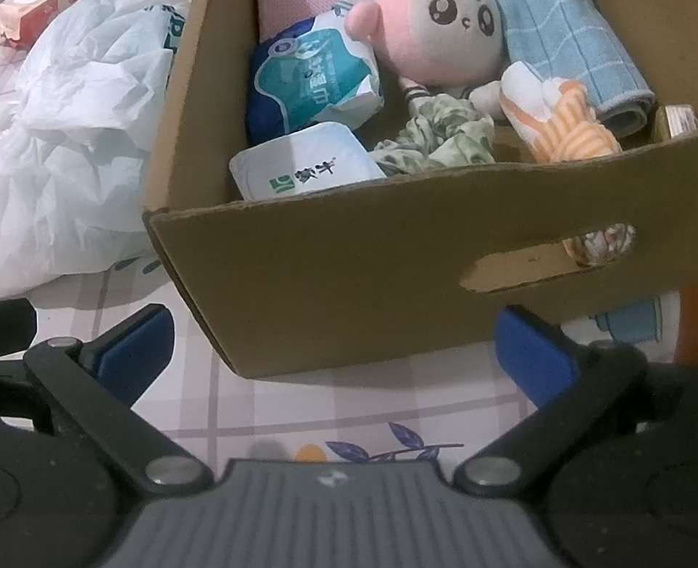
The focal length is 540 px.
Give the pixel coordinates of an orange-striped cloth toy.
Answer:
[559, 119]

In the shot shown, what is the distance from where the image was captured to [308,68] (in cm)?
26.8

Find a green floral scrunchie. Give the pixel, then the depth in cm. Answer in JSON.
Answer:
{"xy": [441, 136], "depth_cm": 26.1}

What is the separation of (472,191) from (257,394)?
13.7cm

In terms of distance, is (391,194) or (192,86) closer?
(391,194)

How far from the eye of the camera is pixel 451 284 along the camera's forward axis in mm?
192

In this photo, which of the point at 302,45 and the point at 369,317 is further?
the point at 302,45

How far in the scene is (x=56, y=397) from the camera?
70 millimetres

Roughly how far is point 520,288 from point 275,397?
0.376 feet

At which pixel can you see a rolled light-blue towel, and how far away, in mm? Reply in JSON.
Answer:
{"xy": [565, 31], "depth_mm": 271}

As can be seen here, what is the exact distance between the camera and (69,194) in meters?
0.213

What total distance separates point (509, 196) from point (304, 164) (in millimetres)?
102

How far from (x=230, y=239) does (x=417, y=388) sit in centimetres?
11.4

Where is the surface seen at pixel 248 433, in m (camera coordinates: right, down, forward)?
(-0.043, 0.066, 0.227)

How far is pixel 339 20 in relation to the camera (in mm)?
279

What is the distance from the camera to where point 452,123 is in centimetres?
26.0

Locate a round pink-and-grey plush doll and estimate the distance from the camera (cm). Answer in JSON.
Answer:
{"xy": [441, 25], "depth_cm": 26.2}

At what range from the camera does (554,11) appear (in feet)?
0.910

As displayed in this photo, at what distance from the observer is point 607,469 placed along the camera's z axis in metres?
0.058

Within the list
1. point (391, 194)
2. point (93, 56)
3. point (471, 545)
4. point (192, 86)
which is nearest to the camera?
point (471, 545)

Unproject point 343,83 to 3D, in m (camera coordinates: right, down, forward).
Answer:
(-0.003, -0.101, 0.262)

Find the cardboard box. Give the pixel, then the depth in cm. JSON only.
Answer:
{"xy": [377, 263], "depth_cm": 17.6}
